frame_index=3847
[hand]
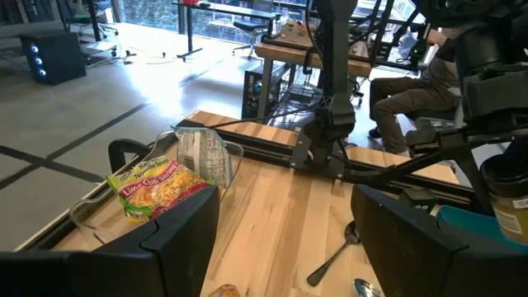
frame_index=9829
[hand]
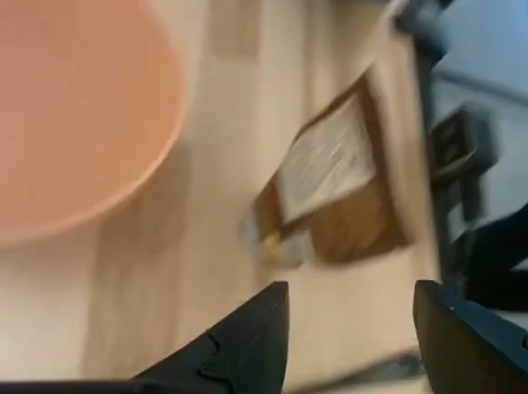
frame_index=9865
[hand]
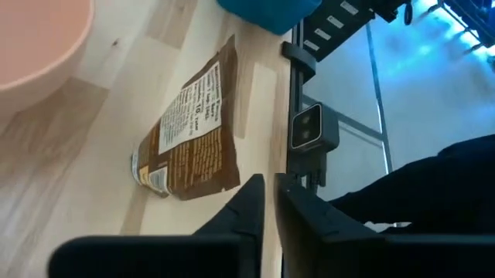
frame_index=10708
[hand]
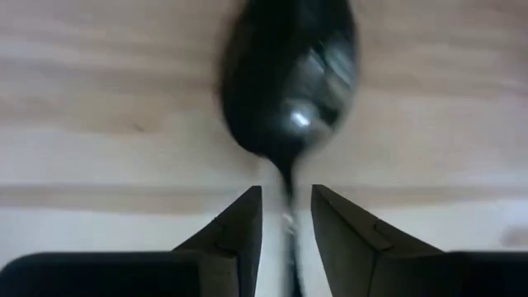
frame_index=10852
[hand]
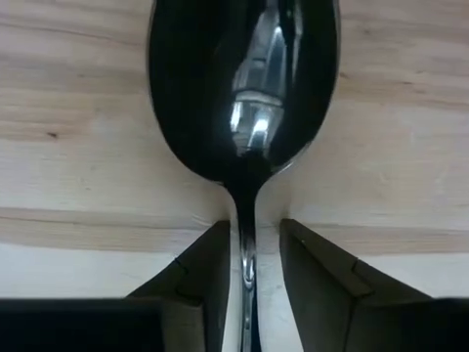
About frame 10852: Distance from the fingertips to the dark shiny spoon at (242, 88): 2.0 in.
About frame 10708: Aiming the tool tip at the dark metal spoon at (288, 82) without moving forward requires 0.1 in left and 1.8 in up.
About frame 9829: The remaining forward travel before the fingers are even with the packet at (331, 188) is 3.8 in.
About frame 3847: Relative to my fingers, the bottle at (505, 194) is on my right.
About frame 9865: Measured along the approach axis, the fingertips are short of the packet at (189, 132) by 1.6 in.
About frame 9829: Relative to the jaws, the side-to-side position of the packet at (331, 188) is 0.2 in left.
